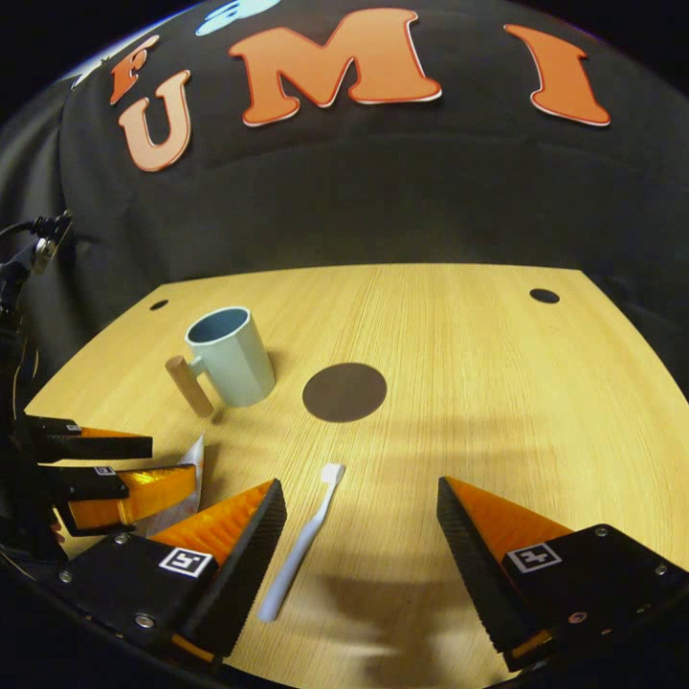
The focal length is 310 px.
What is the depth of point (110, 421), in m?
0.269
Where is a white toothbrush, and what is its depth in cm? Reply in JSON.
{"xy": [334, 470], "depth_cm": 20.3}
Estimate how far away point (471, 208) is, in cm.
44.7
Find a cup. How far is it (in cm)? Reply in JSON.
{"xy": [223, 341], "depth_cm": 22.3}
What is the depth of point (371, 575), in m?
0.135
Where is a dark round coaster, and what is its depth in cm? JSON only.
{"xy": [346, 388], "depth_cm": 27.5}
